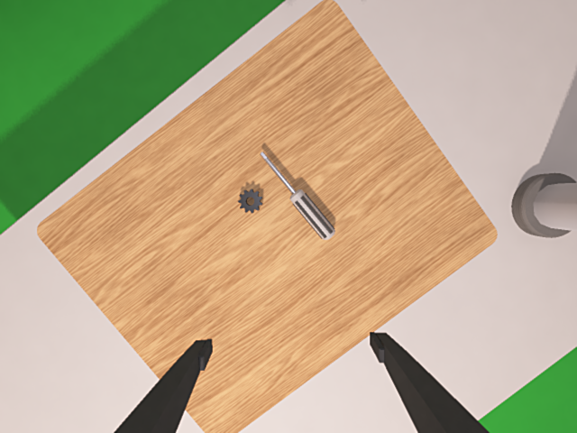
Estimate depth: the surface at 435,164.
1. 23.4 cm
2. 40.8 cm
2
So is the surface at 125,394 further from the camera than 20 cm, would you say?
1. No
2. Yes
2
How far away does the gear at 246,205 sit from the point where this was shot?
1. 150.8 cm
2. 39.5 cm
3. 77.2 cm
2
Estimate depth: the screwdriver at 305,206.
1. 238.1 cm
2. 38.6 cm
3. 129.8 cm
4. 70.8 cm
2
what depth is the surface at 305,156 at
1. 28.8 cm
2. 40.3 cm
2
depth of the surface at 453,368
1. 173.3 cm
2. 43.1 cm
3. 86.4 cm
2
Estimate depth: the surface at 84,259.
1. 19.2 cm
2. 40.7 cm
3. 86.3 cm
2
